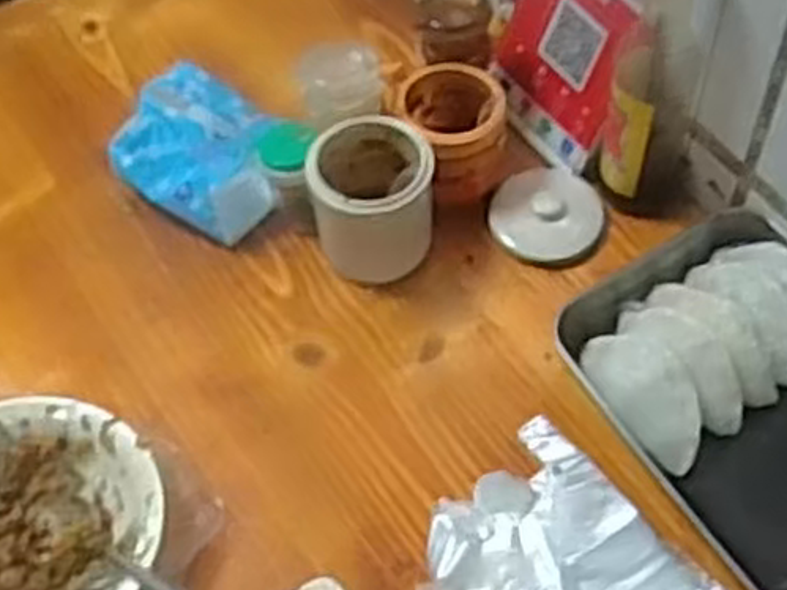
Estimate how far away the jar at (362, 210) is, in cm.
82.4
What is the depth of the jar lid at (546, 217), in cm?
87.9
